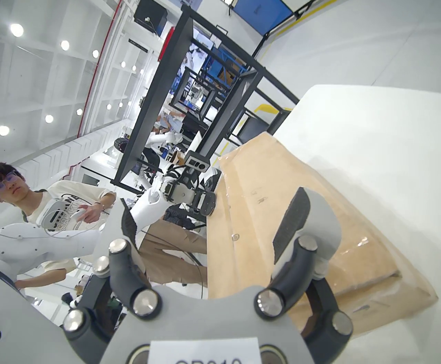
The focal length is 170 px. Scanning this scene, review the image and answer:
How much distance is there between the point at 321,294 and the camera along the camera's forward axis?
2.82 inches

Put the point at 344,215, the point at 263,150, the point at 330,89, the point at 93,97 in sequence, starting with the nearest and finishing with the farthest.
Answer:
1. the point at 344,215
2. the point at 263,150
3. the point at 330,89
4. the point at 93,97

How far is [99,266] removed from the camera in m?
0.074

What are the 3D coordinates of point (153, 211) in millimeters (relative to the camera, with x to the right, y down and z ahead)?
(-203, 90, 553)

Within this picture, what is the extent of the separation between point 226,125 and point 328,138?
430 mm

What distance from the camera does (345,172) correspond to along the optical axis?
31.6 centimetres

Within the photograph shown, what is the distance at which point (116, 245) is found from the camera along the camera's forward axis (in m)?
0.077

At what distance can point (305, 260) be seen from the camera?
66 millimetres

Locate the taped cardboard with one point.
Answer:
[262, 192]

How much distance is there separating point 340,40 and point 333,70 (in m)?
0.390

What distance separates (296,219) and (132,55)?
6.124 metres

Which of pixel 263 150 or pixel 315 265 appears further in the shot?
pixel 263 150

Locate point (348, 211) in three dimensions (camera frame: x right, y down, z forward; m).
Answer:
(0.116, 0.023, 0.140)

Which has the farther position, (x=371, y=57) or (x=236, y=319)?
(x=371, y=57)

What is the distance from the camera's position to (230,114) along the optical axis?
0.720 meters

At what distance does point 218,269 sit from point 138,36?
18.704 feet

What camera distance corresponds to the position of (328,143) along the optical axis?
384mm

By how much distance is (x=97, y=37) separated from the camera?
380.9 centimetres
